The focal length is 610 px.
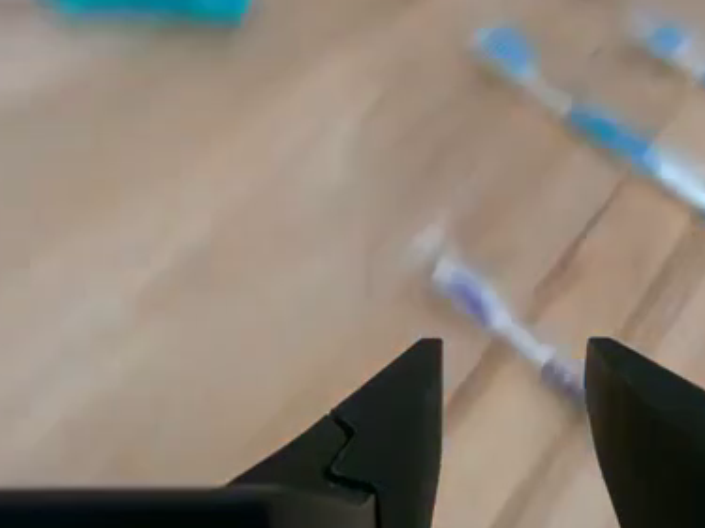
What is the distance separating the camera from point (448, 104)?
282 millimetres

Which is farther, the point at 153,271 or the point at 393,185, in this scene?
the point at 393,185

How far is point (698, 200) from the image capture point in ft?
1.05

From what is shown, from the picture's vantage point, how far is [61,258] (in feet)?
0.70

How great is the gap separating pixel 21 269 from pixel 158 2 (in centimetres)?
10.6

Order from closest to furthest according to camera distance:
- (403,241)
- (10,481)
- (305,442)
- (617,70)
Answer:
(305,442)
(10,481)
(403,241)
(617,70)

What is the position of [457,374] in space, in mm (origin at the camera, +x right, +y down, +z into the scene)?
(44, 46, 249)

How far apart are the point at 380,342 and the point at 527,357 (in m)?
0.07

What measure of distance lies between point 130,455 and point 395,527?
160mm

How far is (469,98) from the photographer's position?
0.29 meters

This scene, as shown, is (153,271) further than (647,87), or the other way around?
(647,87)

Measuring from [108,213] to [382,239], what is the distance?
0.327 feet

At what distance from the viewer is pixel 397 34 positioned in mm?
282

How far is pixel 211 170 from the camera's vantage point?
0.24m

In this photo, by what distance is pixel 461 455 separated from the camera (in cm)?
24.1

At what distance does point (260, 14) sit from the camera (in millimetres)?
261

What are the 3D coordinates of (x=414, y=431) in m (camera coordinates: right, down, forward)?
(0.008, 0.021, 0.076)

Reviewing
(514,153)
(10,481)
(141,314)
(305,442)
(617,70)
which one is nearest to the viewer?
(305,442)

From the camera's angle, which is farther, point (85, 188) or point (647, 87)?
point (647, 87)

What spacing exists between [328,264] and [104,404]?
8.9 cm

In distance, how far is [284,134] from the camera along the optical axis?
0.824ft

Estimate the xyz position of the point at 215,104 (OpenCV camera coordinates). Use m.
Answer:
(-0.052, -0.062, 0.245)

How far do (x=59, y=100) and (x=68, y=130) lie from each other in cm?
1.1
